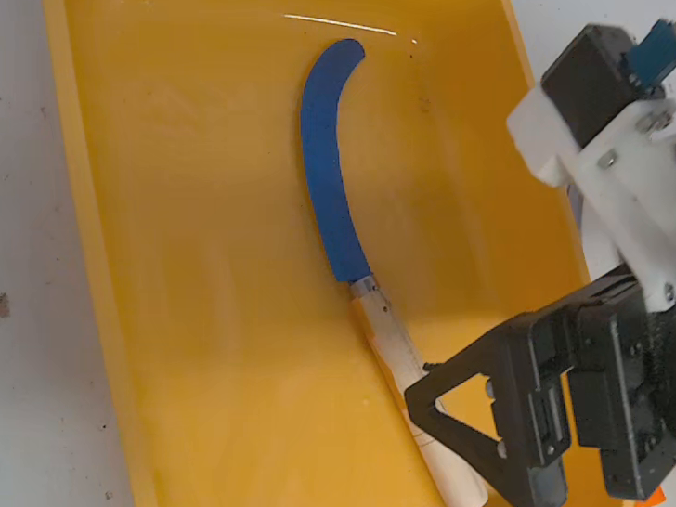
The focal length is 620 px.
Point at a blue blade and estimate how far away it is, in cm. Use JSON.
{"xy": [331, 72], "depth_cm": 37.4}
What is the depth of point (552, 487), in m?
0.221
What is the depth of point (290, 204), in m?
0.355
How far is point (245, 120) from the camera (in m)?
0.353
